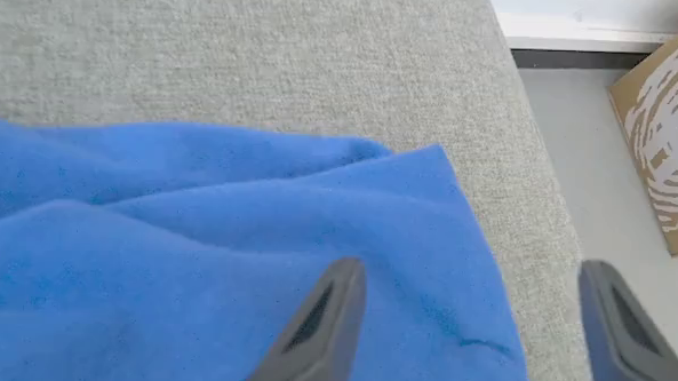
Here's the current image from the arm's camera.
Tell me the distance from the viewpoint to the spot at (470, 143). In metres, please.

0.176 m, roughly.

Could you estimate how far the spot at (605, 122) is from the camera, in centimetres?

71.5 cm, roughly.

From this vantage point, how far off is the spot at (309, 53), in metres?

0.170 m or so.

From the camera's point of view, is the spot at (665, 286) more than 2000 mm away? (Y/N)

N

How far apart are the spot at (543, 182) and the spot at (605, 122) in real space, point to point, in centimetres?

approx 61.2 cm

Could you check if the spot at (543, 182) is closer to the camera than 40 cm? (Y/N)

Y

